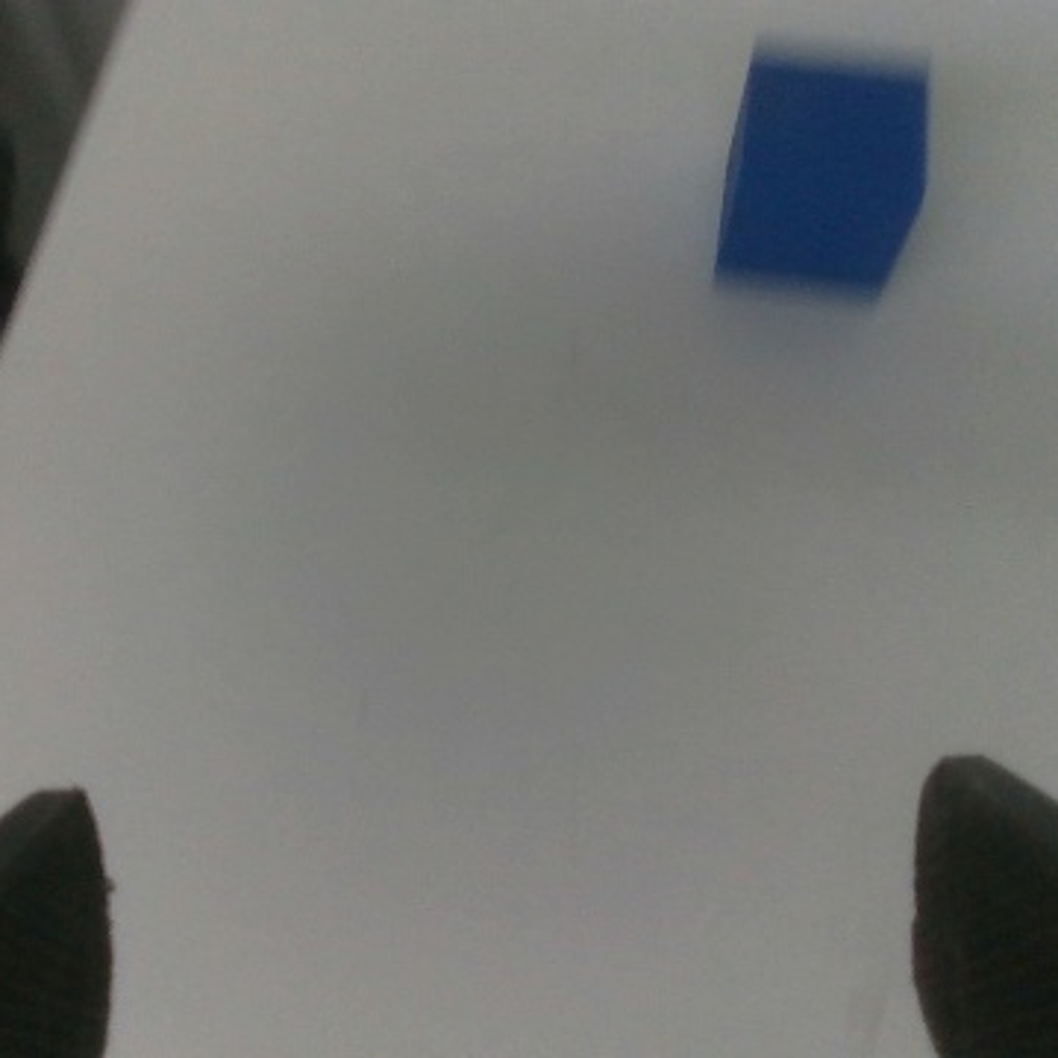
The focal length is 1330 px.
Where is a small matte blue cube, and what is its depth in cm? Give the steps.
Position in the image: (824, 189)
Edge pixels: (815, 281), (837, 62)
Span in pixels = sqrt((837 - 815)^2 + (281 - 62)^2) = 220 px
True span: about 5.9 cm
Distance from the camera = focal length * true span / span in pixels = 1330 * 5.9 / 220 = 35.7 cm
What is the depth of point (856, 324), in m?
0.388
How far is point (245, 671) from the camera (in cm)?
34.5
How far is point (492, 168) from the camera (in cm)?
41.6
